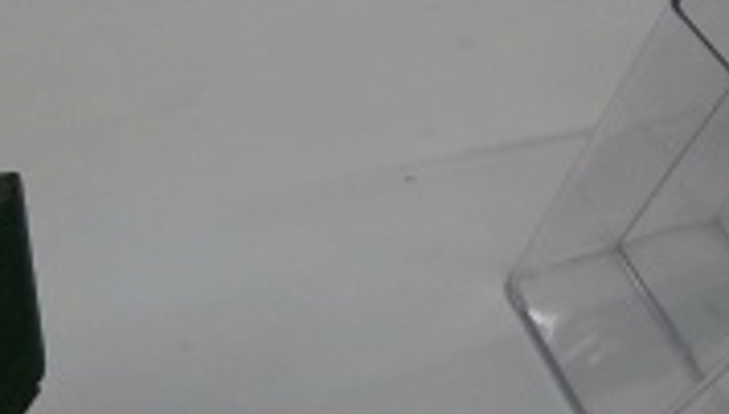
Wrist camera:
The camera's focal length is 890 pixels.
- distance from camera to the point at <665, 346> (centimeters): 20.3
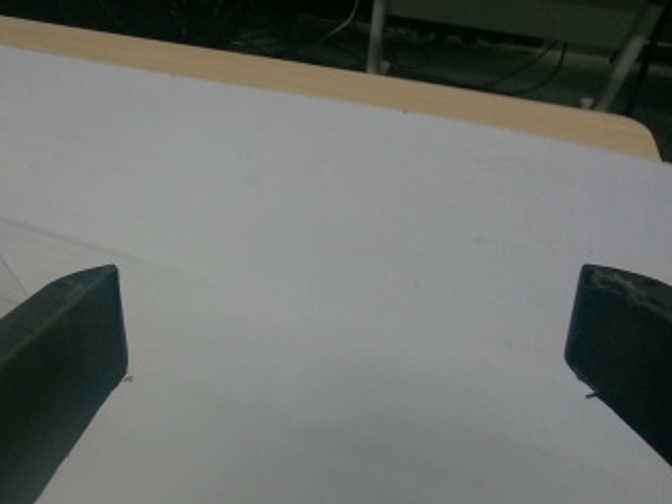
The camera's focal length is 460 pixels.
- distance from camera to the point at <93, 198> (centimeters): 27.0
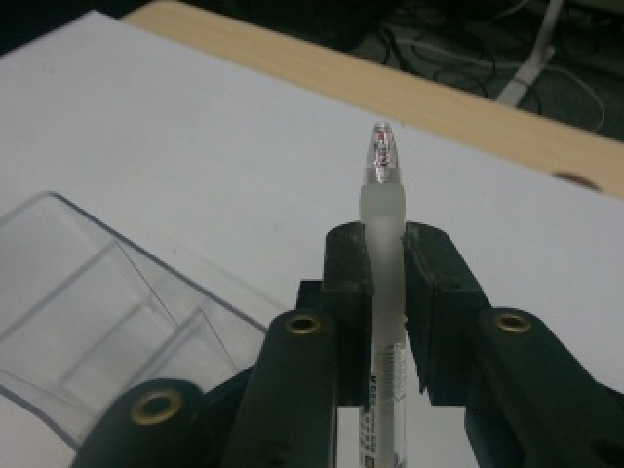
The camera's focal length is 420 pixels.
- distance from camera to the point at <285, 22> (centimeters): 146.2
